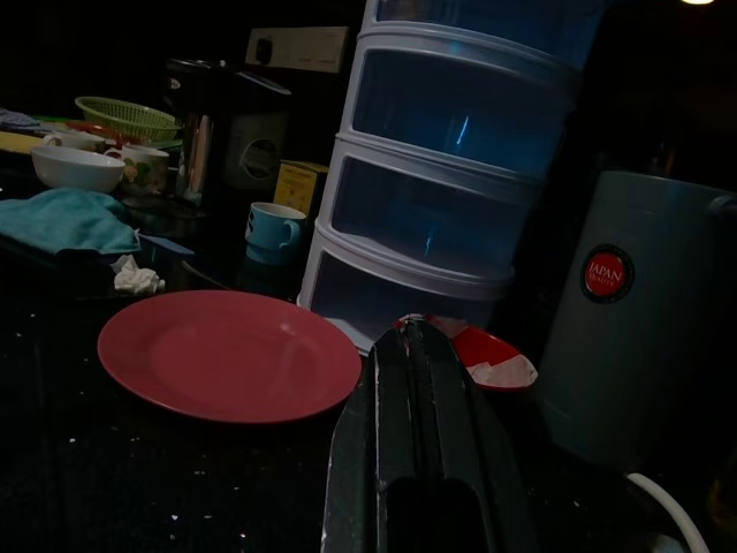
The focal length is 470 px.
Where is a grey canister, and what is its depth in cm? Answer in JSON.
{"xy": [651, 282], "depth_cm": 35.7}
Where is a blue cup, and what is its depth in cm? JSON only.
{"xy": [274, 230], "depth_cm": 67.6}
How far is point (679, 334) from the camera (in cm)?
36.0
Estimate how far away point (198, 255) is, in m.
0.654
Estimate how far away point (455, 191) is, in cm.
52.3
